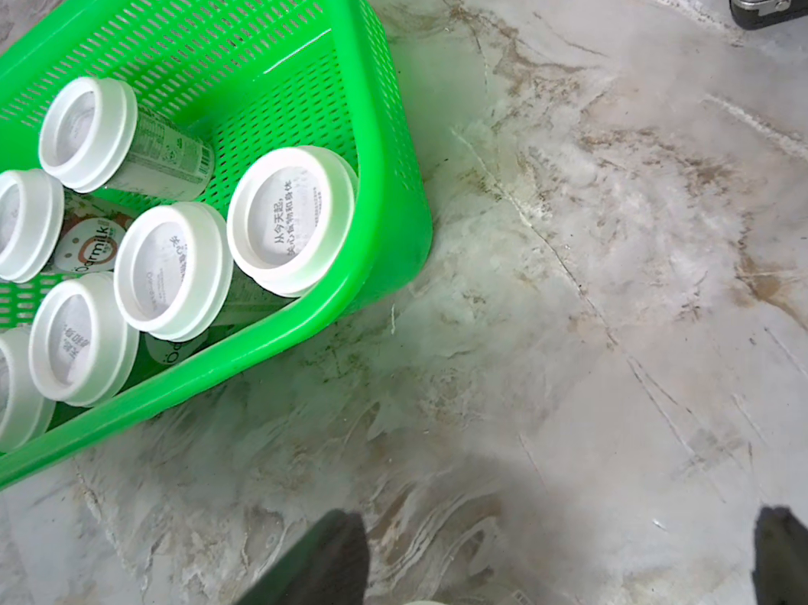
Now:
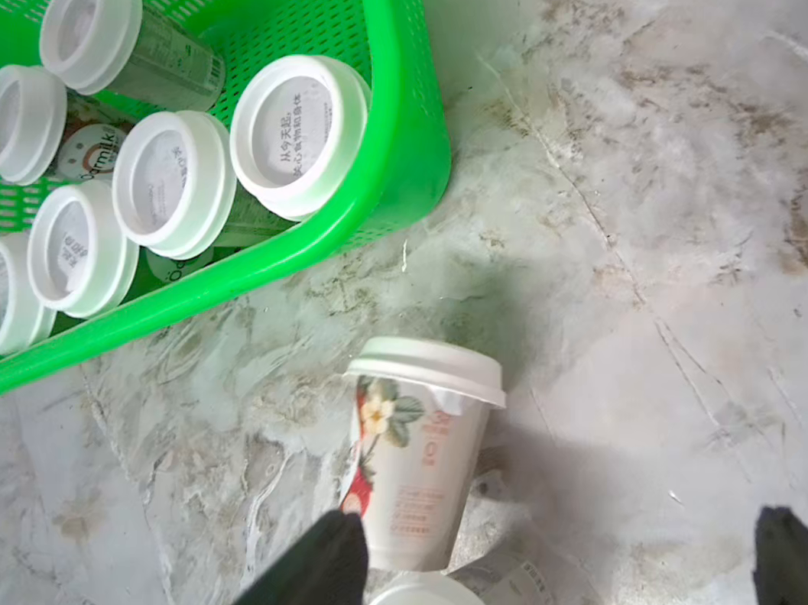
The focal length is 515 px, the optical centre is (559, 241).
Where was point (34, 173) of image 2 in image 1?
[32, 270]
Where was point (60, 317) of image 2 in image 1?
[60, 407]
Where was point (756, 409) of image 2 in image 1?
[724, 433]
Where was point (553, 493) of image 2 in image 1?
[546, 533]
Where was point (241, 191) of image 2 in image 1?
[237, 272]
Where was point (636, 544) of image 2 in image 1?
[627, 574]
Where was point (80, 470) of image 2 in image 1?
[74, 563]
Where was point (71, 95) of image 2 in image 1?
[68, 193]
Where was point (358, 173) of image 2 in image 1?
[350, 248]
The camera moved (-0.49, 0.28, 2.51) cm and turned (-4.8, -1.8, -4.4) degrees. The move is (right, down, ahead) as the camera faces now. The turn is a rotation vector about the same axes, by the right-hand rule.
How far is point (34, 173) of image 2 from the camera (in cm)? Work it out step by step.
Match in image 1: (32, 270)
Lens distortion: small
Without the rotation = (32, 270) rotated by (4.8, 1.8, 4.4) degrees = (64, 188)
Disparity in x = 64 − 34 = 30 px
Pixels from centre = 64 − 559 = -495 px
Depth = (focal length × move right − pixels from centre × move ahead) / disparity = (515 × (-0.49) − (-495) × 2.51) / 30 = (-252.35 − (-1242.45)) / 30 = 990.1 / 30 = 33.0 cm
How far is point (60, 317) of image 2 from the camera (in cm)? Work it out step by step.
Match in image 1: (60, 407)
Lens distortion: small, but non-square pixels can throw off triangulation
Estimated depth ≈ 30.9 cm
